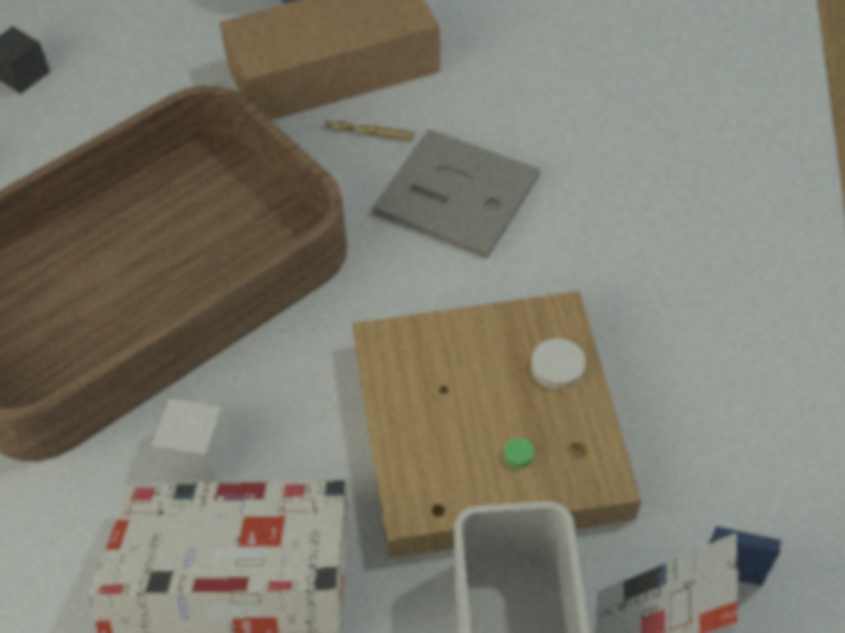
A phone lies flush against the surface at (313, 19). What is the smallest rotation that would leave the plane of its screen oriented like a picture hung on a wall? 90 degrees
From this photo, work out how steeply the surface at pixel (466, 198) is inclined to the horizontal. 0 degrees
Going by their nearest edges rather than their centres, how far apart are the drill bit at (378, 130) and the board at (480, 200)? 0.009m
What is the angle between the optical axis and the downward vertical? 37 degrees
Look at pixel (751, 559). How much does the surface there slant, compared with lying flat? 90 degrees
